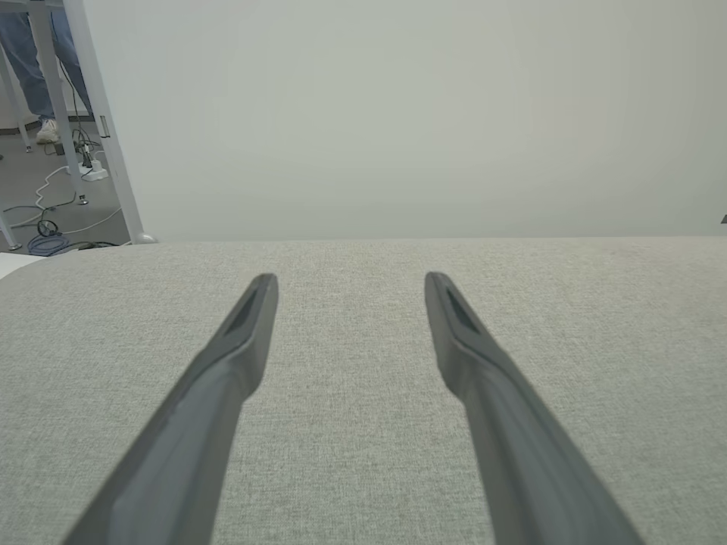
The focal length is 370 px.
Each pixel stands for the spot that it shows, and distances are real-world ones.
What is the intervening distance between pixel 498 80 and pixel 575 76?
12.3 centimetres

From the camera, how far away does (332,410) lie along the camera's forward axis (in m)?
0.232

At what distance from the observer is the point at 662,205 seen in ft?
2.405

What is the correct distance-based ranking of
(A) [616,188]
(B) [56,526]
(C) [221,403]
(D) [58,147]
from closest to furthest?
(C) [221,403] < (B) [56,526] < (A) [616,188] < (D) [58,147]

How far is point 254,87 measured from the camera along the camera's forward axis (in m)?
0.546

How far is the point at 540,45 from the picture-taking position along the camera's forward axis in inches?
21.81

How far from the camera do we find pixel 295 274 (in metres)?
0.358

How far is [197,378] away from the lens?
6.8 cm

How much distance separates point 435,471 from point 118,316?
0.894ft

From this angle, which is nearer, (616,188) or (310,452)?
(310,452)

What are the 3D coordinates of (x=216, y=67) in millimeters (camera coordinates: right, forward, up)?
(-219, 526, 310)

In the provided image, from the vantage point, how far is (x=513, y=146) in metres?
0.639

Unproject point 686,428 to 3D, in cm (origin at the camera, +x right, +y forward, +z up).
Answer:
(19.7, 23.4, -9.6)

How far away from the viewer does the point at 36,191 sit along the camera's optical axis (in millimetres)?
1497

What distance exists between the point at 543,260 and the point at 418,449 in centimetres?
27.8

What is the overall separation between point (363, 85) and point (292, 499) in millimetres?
552

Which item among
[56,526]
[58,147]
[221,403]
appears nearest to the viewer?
[221,403]

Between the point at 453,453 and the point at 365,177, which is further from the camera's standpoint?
the point at 365,177

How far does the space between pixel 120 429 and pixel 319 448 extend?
0.401 ft

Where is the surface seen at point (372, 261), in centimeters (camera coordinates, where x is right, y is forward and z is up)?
(0.9, 38.8, 1.3)

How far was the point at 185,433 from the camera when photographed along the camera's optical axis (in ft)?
0.199

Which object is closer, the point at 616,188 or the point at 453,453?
the point at 453,453

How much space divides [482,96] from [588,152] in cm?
22.6
